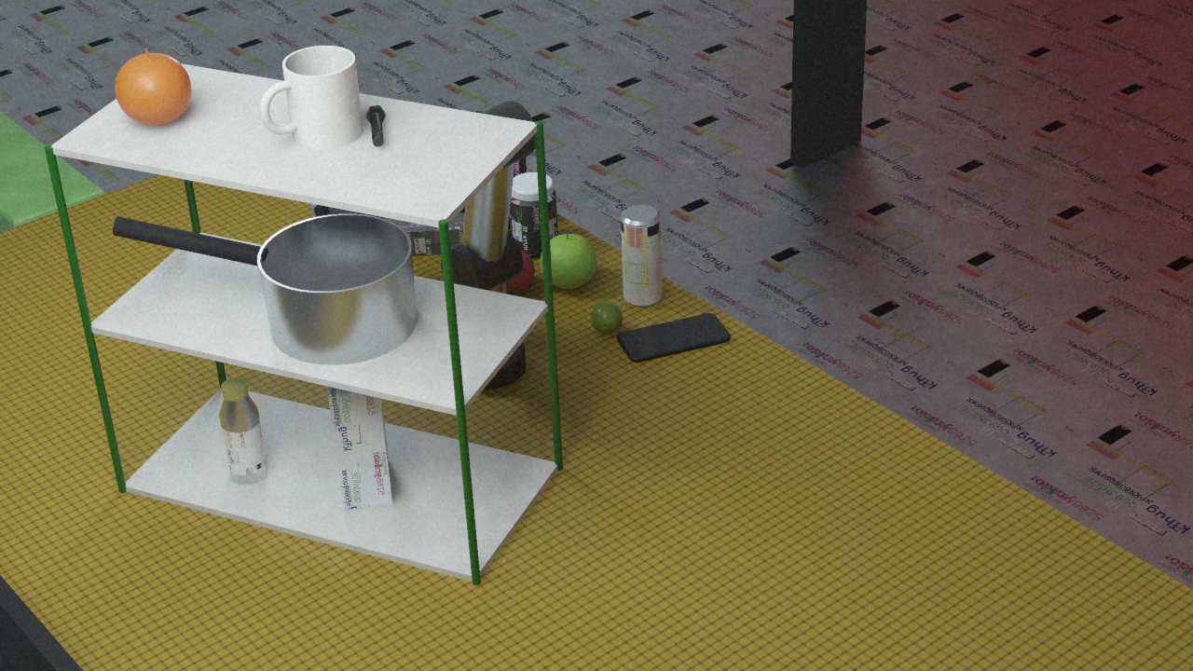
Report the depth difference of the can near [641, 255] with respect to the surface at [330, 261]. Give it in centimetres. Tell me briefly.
About 35 cm further away.
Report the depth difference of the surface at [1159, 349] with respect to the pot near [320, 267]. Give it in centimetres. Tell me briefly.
About 156 cm further away.
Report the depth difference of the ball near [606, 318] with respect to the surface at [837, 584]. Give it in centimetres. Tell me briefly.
About 41 cm further away.
